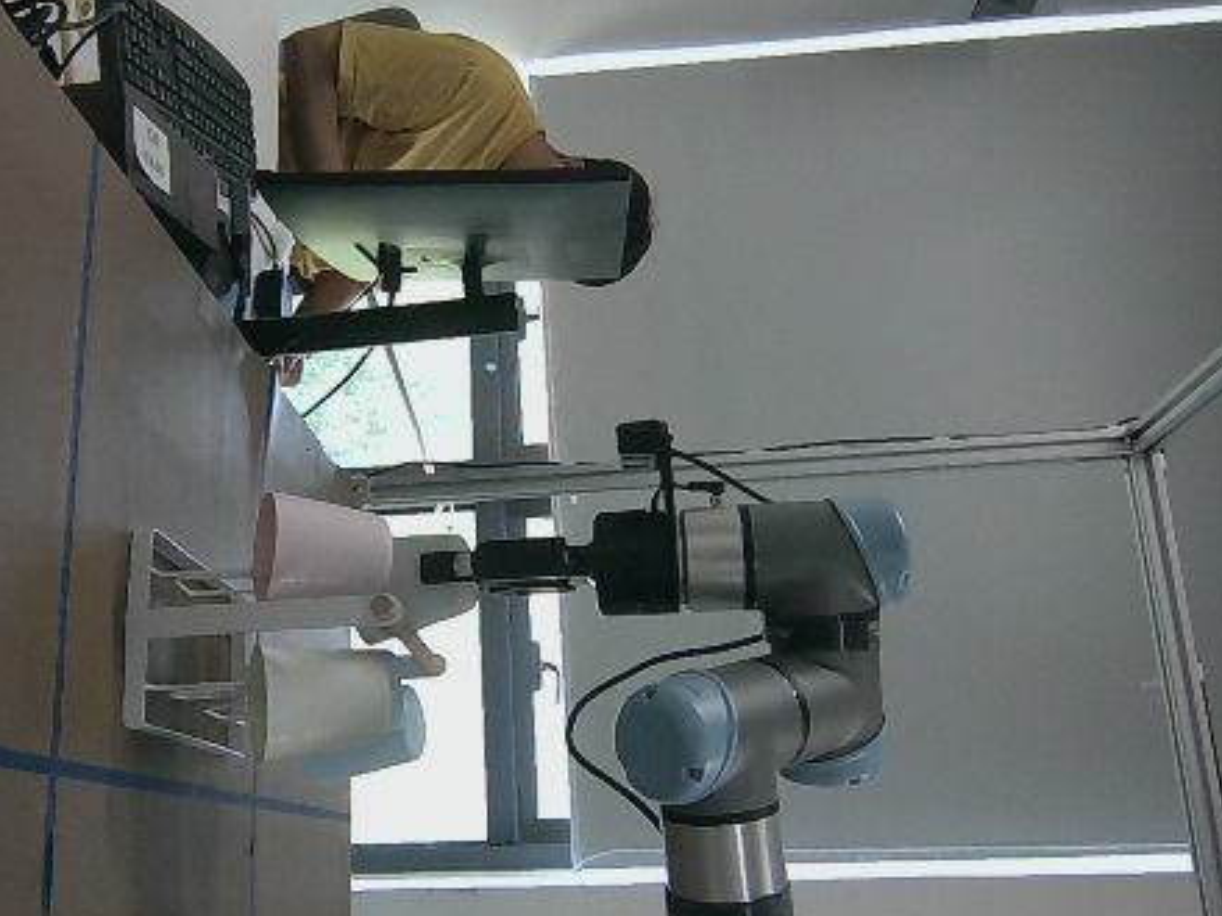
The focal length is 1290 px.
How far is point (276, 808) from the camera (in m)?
1.170
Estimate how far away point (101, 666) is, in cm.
79.2
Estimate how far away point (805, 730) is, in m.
0.827
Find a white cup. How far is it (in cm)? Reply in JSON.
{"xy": [315, 547], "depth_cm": 84.7}
